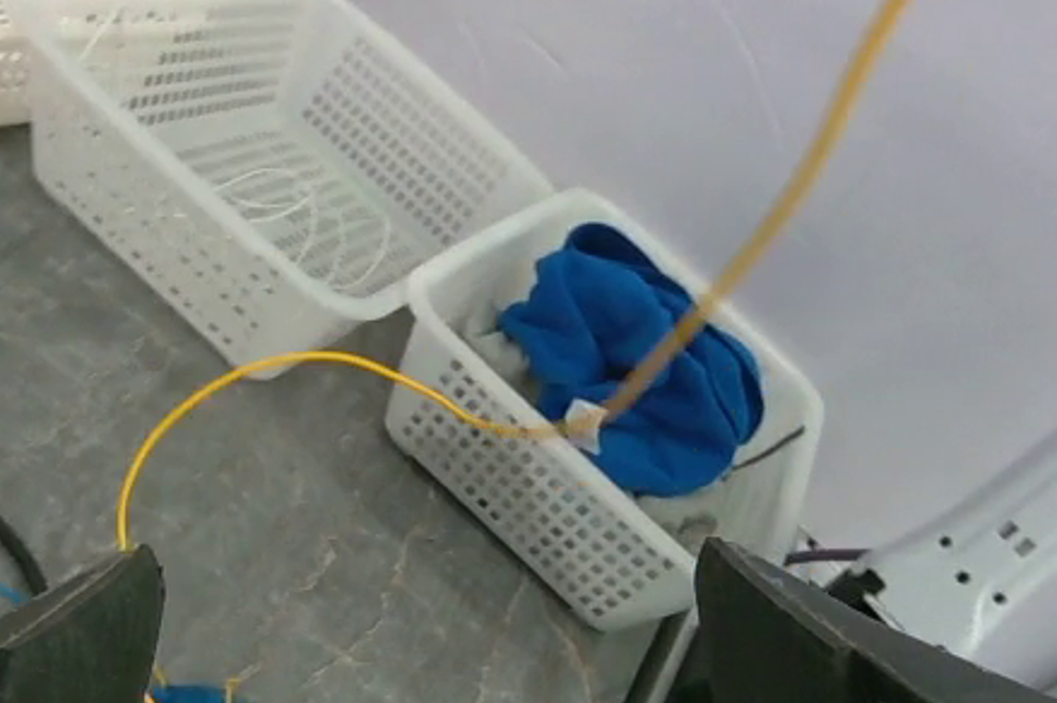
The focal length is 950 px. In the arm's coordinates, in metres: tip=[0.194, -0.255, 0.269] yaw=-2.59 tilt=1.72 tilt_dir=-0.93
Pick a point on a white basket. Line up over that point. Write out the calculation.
White basket: pixel (581, 533)
Where the gripper would land: below the image
Error right in the image ≈ 0.202 m
Error up in the image ≈ 0.270 m
Image right, in the arm's axes = (cos(yaw), sin(yaw)) = (cos(-2.59), sin(-2.59)) = (-0.852, -0.524)
Image up, in the arm's axes = (-sin(yaw), cos(yaw)) = (0.524, -0.852)
Move = error right · image right + error up · image up = 0.202 · (-0.852, -0.524) + 0.270 · (0.524, -0.852) = (-0.031, -0.336) m
New position = tip + move = (0.194, -0.255) + (-0.031, -0.336) = (0.163, -0.591) m
Distance to move = √((-0.031)² + (-0.336)²) = 0.337 m
Lined up before moving (within 0.02 m)? 0.337 ≥ 0.02, so no
